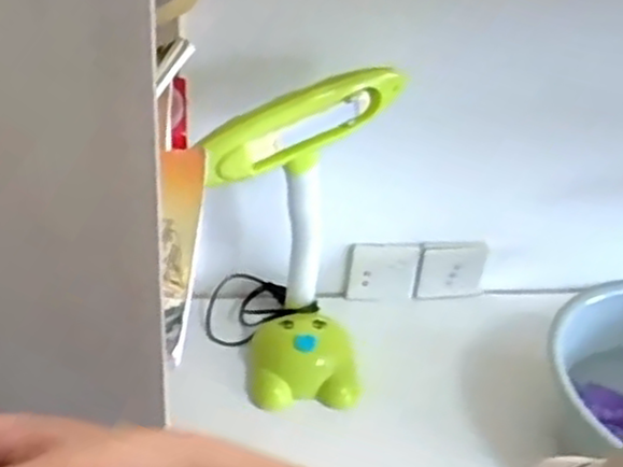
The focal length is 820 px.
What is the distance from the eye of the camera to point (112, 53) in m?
0.40

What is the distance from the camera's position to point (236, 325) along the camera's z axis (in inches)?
40.34

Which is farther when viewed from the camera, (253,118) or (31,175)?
(253,118)

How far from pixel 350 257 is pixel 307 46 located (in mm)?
324

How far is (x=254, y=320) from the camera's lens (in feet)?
3.32

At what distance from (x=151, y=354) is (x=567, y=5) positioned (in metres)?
0.47

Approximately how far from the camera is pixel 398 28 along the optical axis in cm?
74.4

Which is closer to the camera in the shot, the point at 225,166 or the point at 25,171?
the point at 25,171

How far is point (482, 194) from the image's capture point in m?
0.97

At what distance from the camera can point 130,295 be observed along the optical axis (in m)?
0.49

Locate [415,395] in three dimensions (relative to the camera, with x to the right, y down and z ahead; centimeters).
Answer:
(11.7, 18.2, 92.4)

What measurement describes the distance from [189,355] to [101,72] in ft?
1.91

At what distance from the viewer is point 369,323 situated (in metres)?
1.09

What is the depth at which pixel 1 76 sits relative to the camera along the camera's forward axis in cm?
40.0

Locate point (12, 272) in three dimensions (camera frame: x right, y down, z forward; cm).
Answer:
(-17.6, 2.3, 48.0)

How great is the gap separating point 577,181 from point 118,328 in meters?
0.64

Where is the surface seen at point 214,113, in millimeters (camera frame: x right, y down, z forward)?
(-108, -134, 913)

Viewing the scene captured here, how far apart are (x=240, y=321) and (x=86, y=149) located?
0.61 m

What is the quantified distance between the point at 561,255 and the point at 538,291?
0.06 meters

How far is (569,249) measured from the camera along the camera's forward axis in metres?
1.04

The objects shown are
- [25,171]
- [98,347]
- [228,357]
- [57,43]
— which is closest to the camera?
[57,43]

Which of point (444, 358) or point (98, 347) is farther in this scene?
point (444, 358)

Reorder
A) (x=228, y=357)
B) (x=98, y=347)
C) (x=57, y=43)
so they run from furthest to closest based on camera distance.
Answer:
(x=228, y=357)
(x=98, y=347)
(x=57, y=43)
